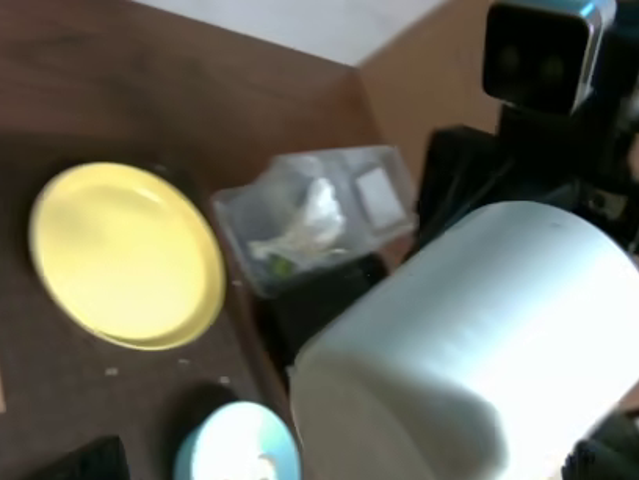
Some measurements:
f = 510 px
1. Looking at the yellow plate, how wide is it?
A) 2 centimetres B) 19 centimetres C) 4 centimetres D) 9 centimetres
B)
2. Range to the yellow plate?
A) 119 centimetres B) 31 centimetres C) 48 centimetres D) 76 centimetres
C)
